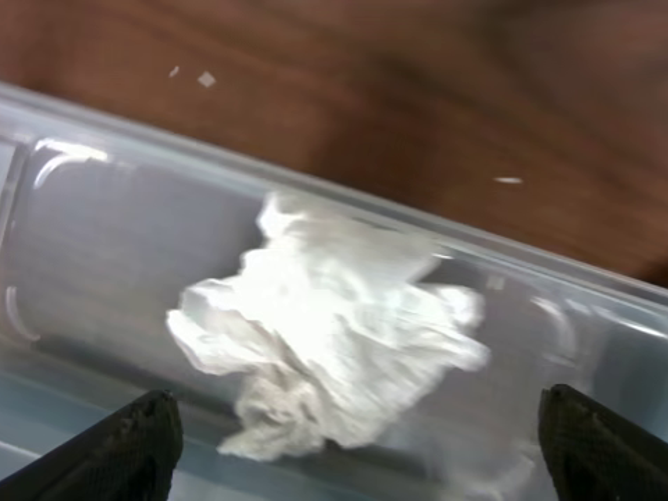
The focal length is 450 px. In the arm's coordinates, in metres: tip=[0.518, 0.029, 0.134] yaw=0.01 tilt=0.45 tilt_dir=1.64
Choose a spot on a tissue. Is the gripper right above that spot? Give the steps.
Tissue: at (344, 338)
Where the gripper would land: (360, 327)
Gap right in the picture: about -0.006 m
Gap up in the picture: about -0.006 m
Picture right, in the arm's axes = (cos(yaw), sin(yaw)) = (cos(0.01), sin(0.01)) = (1.000, 0.010)
Picture up, in the arm's axes = (-sin(yaw), cos(yaw)) = (-0.010, 1.000)
Move = gap right * picture right + gap up * picture up = -0.006 * (1.000, 0.010) + (-0.006) * (-0.010, 1.000) = (-0.006, -0.006) m
New position = tip + move = (0.518, 0.029) + (-0.006, -0.006) = (0.512, 0.023) m
Length of the move = sqrt((-0.006)^2 + (-0.006)^2) = 0.008 m
Lined up (within 0.02 m)? 0.008 < 0.02, so yes
